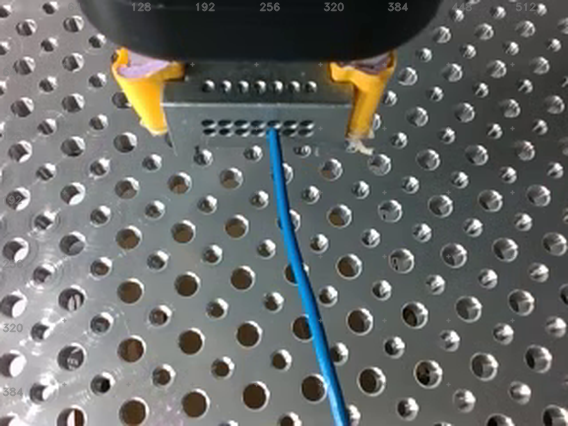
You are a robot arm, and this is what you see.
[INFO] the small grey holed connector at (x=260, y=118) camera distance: 11.8 cm
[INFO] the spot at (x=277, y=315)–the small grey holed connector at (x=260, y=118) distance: 9.4 cm
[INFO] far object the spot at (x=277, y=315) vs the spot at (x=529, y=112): the spot at (x=529, y=112)
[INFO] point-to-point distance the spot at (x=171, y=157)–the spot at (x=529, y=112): 15.1 cm
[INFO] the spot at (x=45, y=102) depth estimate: 21.4 cm
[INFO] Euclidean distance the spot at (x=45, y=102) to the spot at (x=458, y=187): 17.0 cm
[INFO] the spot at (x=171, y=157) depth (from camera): 21.0 cm
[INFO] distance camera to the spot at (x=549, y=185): 21.8 cm
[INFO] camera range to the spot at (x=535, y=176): 21.9 cm
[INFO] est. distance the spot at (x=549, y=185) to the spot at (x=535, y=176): 0.6 cm
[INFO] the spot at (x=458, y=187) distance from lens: 21.5 cm
